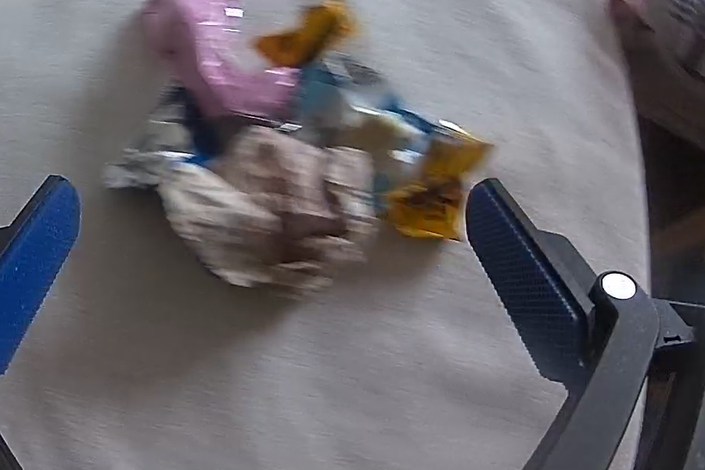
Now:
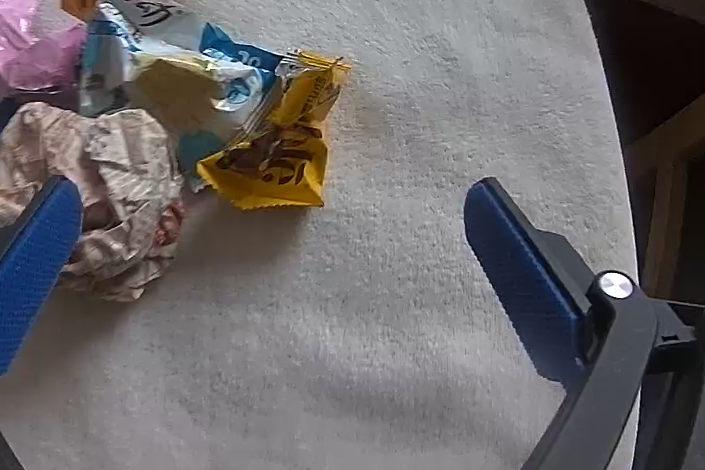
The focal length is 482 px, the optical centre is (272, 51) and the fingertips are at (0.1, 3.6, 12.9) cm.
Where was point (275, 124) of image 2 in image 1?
[446, 176]
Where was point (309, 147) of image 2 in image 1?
[454, 197]
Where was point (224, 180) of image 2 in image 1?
[400, 212]
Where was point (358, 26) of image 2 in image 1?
[486, 113]
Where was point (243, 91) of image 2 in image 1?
[411, 148]
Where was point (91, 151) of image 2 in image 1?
[329, 176]
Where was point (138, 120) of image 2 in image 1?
[363, 158]
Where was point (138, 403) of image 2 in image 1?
[282, 389]
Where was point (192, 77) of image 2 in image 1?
[385, 131]
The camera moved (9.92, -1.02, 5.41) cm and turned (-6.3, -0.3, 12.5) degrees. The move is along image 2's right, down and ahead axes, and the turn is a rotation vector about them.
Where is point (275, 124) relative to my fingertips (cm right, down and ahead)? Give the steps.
Match in image 1: (446, 176)
Lens distortion: too large to triangulate
Depth ≈ 18.1 cm
Right of the camera = (x − centre x) × depth / focal length = (275 − 272) × 18.1 / 482 = 0.1 cm
Down from the camera = (y − centre y) × depth / focal length = (124 − 51) × 18.1 / 482 = 2.7 cm
From the fingertips = (right, down, depth) − fingertips = (0.1, 2.7, 18.1) − (0.1, 3.6, 12.9) = (0.0, -0.9, 5.2) cm
If I closed now, would that point be between the fingertips? no
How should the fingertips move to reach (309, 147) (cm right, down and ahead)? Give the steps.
Match in image 1: (454, 197)
Lens distortion: too large to triangulate
Depth ≈ 19.4 cm
Right of the camera = (x − centre x) × depth / focal length = (309 − 272) × 19.4 / 482 = 1.5 cm
Down from the camera = (y − centre y) × depth / focal length = (147 − 51) × 19.4 / 482 = 3.9 cm
From the fingertips = (right, down, depth) − fingertips = (1.5, 3.9, 19.4) − (0.1, 3.6, 12.9) = (1.4, 0.3, 6.5) cm
If I closed now, would that point be between the fingertips? no
